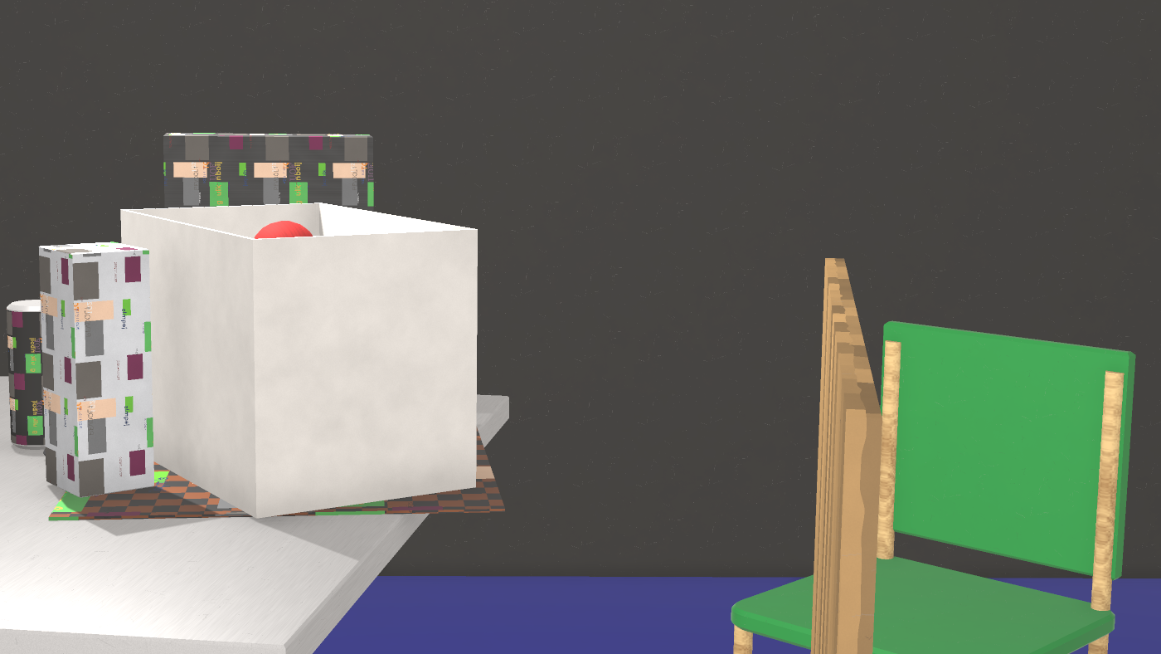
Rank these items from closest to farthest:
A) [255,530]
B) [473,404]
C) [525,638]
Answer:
[255,530]
[473,404]
[525,638]

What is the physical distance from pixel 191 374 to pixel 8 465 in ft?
0.704

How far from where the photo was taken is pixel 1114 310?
421.4 centimetres

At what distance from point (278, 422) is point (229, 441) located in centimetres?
6.1

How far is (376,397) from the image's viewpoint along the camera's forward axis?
139.5cm

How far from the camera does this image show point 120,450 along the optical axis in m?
1.422

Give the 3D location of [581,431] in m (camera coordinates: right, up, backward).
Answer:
(0.003, -0.257, -4.209)

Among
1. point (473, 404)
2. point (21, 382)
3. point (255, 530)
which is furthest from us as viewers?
point (21, 382)

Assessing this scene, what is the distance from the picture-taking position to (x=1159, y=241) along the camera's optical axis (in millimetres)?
4192

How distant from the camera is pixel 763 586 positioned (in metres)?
4.206

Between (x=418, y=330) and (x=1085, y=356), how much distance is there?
4.740 ft

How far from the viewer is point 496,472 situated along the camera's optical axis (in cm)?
421.6

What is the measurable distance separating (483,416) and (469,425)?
322 mm

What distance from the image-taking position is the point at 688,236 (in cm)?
414.6

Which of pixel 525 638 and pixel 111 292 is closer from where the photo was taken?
pixel 111 292

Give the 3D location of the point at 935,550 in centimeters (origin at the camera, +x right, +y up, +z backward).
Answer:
(88.6, -55.9, -428.8)

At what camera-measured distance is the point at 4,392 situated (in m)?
1.860

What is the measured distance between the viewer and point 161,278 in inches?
58.58

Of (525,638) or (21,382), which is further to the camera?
(525,638)

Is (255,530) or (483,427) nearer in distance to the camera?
(255,530)

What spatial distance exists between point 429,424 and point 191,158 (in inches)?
17.97

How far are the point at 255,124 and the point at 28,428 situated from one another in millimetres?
2565

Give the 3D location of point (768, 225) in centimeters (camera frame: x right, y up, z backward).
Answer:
(45.4, 24.6, -415.0)
